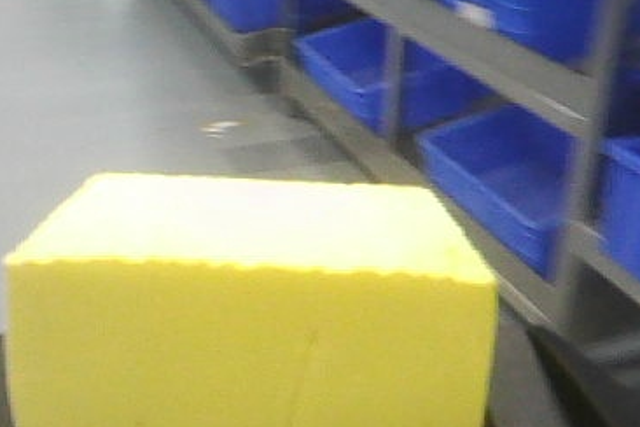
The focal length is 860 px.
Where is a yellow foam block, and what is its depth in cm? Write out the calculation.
Position in the image: (249, 394)
Endpoints: (9, 387), (486, 387)
Span in the image = 486 - 9 = 477 px
True span ≈ 4.9 cm
Depth = focal length × true span / span in the image = 860 × 4.9 / 477 = 8.8 cm
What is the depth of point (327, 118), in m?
2.458
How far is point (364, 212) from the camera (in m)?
0.100
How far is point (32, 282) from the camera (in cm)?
8.4
